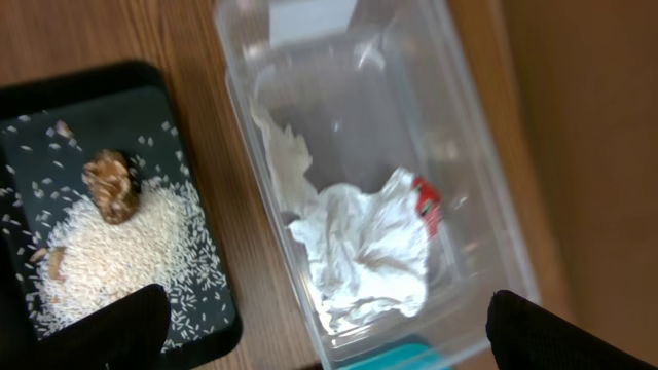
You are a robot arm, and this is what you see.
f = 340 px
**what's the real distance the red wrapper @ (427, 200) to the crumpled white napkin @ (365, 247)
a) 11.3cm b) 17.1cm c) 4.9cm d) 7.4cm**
d)

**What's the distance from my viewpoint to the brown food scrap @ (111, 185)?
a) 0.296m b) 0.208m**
a)

